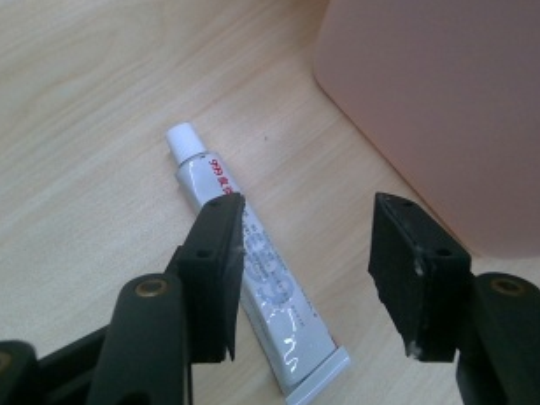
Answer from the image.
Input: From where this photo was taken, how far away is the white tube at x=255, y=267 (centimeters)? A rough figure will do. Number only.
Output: 16
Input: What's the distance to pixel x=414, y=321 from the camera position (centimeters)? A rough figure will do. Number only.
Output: 8
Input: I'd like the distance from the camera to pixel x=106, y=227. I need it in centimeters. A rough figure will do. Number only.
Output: 17
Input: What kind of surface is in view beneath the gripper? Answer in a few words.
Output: A light wood-grain surface
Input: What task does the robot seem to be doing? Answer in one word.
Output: Grasping
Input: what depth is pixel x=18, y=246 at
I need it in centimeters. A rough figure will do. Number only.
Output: 16
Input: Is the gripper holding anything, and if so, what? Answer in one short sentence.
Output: The gripper is open and does not appear to be holding anything.
